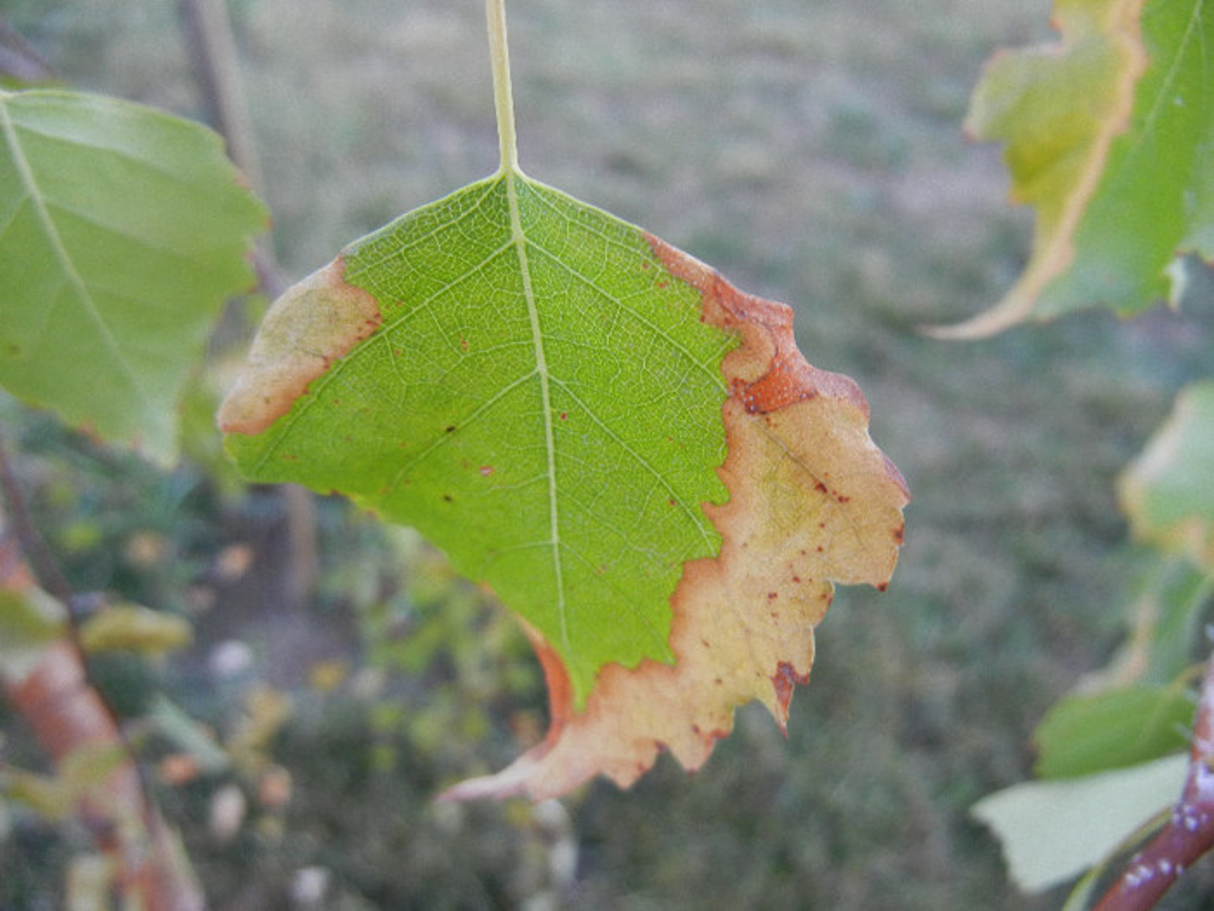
**Question:** closer one? the spot at (x=1102, y=82) / the green leaf at (x=585, y=460)
**Answer:** the green leaf at (x=585, y=460)

**Question:** What's the camera's distance to the spot at (x=113, y=139)? No need to be exact.
**Answer:** 11 centimetres

**Question:** what is distance between the spot at (x=113, y=139) and the green leaf at (x=585, y=460)
No need to be exact.
**Answer:** 5 centimetres

**Question:** Estimate depth: the spot at (x=529, y=585). No need to be exact.
**Answer:** 10 centimetres

**Question:** Distance of the spot at (x=78, y=250) relative to the spot at (x=1102, y=82)? No need to be exact.
**Answer:** 10 centimetres

**Question:** Depth reading at the spot at (x=78, y=250)? No need to be exact.
**Answer:** 11 centimetres

